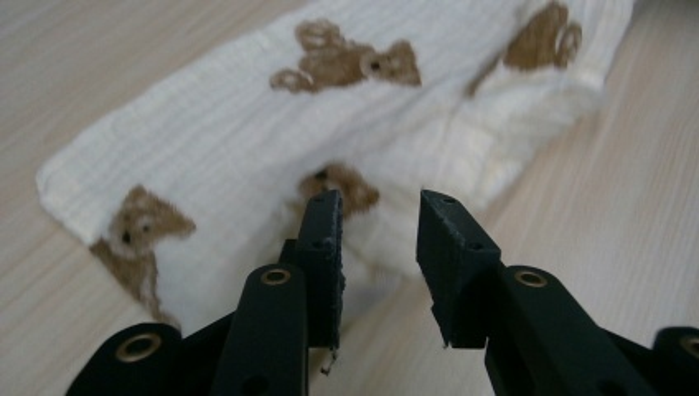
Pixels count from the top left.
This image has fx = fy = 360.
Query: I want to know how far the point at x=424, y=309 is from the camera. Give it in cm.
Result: Roughly 14.3 centimeters from the viewpoint.
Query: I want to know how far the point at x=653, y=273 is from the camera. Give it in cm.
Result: Roughly 14.7 centimeters from the viewpoint.
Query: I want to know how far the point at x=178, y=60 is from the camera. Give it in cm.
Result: Roughly 21.0 centimeters from the viewpoint.
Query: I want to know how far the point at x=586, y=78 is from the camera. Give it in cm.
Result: Roughly 19.1 centimeters from the viewpoint.
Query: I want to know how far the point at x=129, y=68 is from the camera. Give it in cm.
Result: Roughly 20.9 centimeters from the viewpoint.
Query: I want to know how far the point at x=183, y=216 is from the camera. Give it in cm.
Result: Roughly 16.4 centimeters from the viewpoint.
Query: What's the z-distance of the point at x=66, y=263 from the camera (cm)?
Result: It's roughly 15.5 centimeters from the lens.
